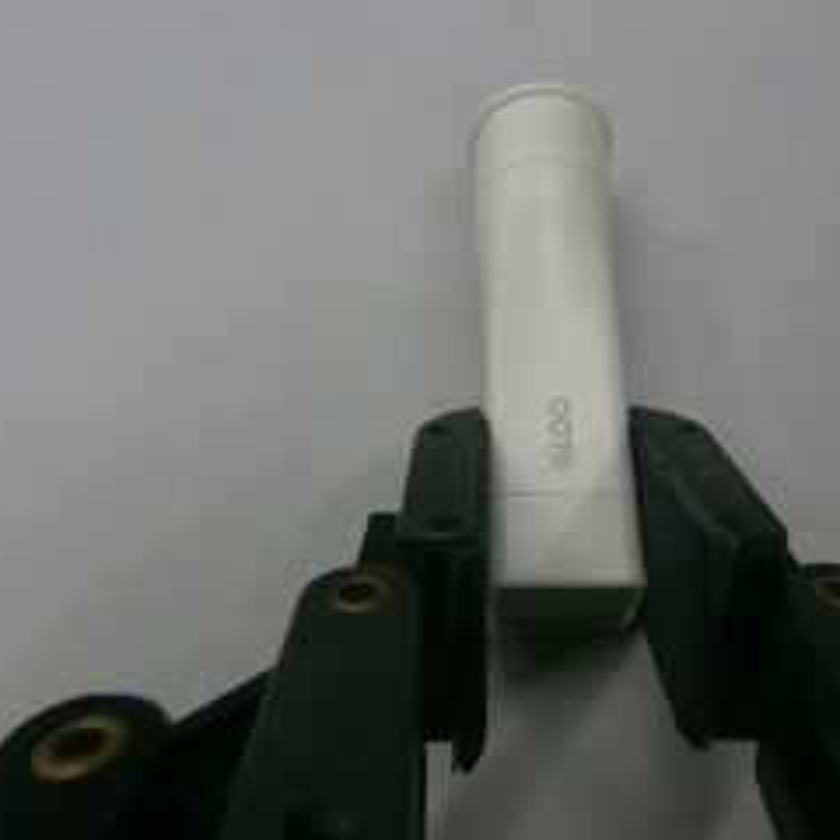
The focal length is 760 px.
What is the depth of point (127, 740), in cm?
5.7
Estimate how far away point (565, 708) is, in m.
0.102
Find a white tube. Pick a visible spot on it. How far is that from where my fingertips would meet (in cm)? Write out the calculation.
Where the fingertips would meet: pixel (557, 471), depth: about 11.4 cm
White tube: pixel (547, 260), depth: about 9.7 cm
Ahead = object depth - fingertip depth = 9.7 - 11.4 = -1.7 cm
Right of the fingertips: about -0.3 cm
Down from the fingertips: about -2.8 cm
Total distance = sqrt(ahead^2 + right^2 + down^2) = sqrt((-1.7)^2 + (-0.3)^2 + (-2.8)^2) = 3.3 cm
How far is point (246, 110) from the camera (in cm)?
18.0
